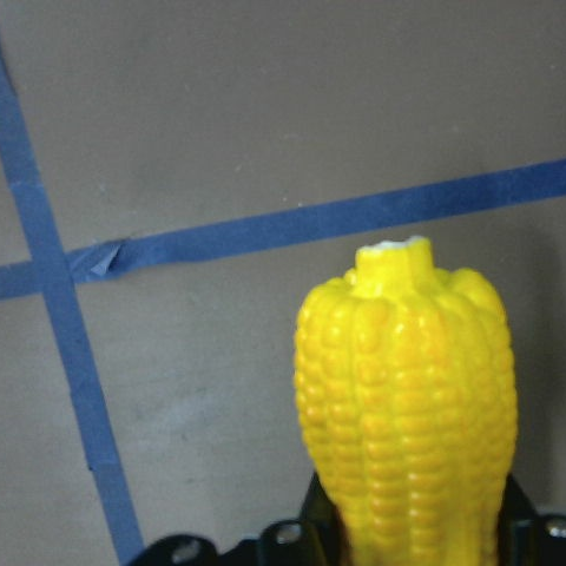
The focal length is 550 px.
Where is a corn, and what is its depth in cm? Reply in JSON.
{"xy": [405, 360], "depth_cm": 10.5}
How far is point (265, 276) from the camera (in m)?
0.160
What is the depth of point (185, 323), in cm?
16.4
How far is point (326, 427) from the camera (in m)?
0.114
